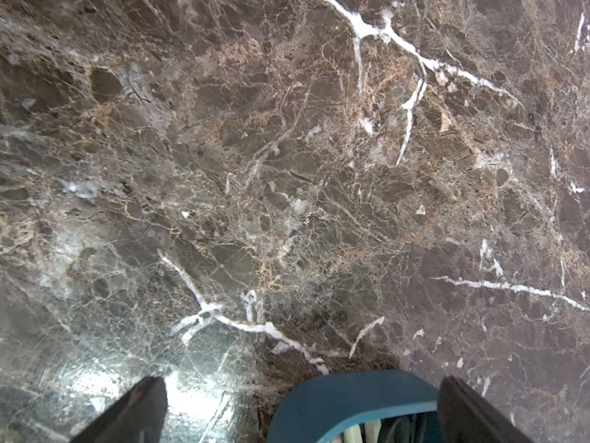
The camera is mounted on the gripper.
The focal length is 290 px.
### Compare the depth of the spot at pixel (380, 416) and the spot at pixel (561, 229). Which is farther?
The spot at pixel (561, 229)

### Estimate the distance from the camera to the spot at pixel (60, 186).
16 centimetres

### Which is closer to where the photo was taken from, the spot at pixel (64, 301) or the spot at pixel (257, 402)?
The spot at pixel (64, 301)

